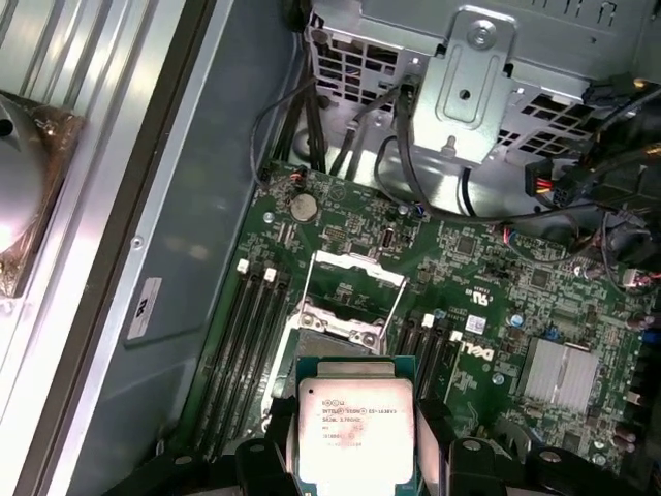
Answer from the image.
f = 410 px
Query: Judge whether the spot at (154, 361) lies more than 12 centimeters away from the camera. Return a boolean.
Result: True
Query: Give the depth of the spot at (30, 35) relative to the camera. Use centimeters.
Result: Maybe 35.2 centimeters.
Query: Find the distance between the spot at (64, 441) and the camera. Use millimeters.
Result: 151 millimeters or so.
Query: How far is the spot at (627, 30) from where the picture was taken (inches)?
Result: About 9.0 inches.
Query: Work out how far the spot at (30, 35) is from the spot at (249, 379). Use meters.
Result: Roughly 0.351 meters.
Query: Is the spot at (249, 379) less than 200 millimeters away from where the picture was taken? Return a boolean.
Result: False
